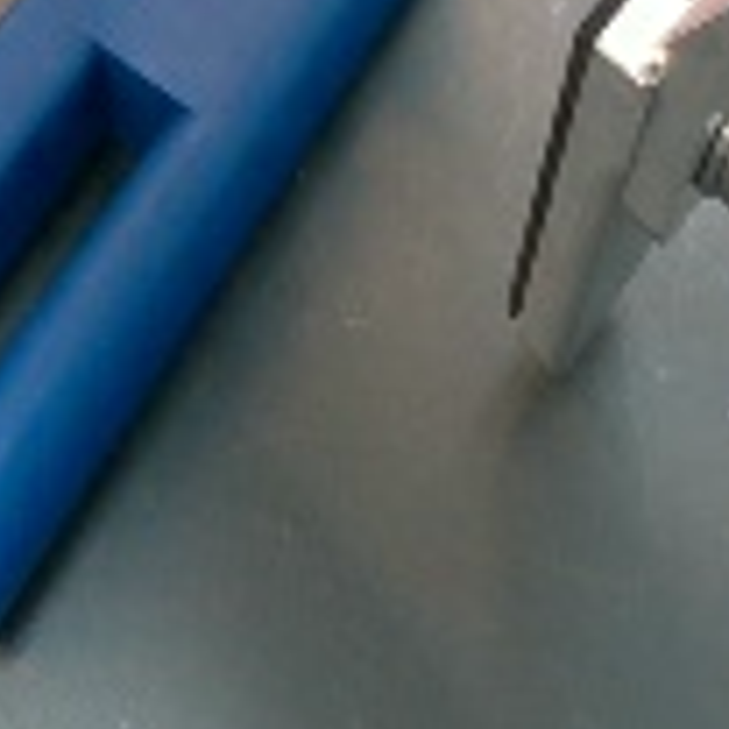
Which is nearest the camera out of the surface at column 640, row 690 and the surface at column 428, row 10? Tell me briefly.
The surface at column 640, row 690, by the look of it.

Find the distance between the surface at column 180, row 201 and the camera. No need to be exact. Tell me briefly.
Depth: 129 mm.

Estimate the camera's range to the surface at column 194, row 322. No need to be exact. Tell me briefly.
Estimated at 139 mm.

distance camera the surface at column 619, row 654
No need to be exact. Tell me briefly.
The depth is 126 mm.

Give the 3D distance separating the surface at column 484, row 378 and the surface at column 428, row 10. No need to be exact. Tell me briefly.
About 47 mm, straight-line.

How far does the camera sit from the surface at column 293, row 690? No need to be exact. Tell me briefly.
It's roughly 122 mm from the lens.

